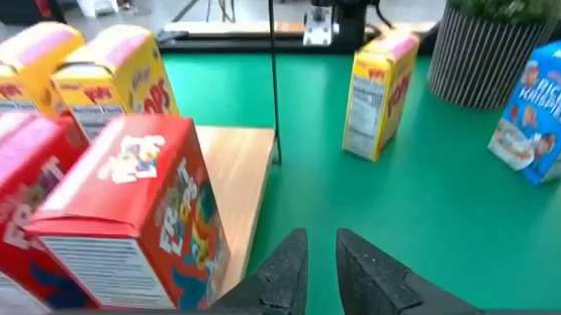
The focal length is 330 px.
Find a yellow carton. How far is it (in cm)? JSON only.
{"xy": [384, 60], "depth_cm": 30.4}
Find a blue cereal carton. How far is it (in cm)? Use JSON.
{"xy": [557, 115], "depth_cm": 30.6}
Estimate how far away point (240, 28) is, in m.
0.67
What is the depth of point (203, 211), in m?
0.18
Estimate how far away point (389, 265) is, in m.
0.08
